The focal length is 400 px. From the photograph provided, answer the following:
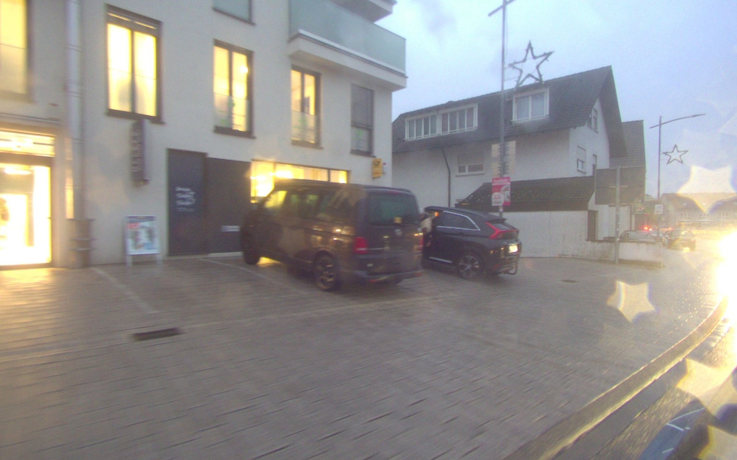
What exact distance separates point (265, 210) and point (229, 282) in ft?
7.27

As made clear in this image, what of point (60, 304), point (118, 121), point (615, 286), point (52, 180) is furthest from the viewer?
point (615, 286)

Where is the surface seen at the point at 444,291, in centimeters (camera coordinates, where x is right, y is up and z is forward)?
(153, -119, 800)

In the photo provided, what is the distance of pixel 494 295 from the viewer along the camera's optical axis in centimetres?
805

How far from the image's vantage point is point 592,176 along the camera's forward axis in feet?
65.1

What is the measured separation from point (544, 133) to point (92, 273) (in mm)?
21659

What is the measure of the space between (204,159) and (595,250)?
1628 cm

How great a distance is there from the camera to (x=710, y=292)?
9895 mm

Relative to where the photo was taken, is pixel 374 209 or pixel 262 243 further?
pixel 262 243

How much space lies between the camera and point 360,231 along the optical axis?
22.3ft

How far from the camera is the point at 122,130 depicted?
30.2ft

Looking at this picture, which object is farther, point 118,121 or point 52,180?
point 118,121

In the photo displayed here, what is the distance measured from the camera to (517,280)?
10278mm

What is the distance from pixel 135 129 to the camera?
9317 mm

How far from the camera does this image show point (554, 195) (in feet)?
62.5

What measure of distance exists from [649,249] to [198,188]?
1717cm

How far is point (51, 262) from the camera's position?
8480mm

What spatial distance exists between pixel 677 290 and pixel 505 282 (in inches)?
174

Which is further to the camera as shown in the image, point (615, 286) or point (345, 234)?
point (615, 286)

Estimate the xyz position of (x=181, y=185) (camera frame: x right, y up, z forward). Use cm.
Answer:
(-493, 114, 1034)

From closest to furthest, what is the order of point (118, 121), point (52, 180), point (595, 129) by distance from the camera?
point (52, 180) → point (118, 121) → point (595, 129)

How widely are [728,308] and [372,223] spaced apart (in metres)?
7.21

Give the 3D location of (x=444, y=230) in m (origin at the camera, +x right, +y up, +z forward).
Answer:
(1.92, -0.01, 10.07)
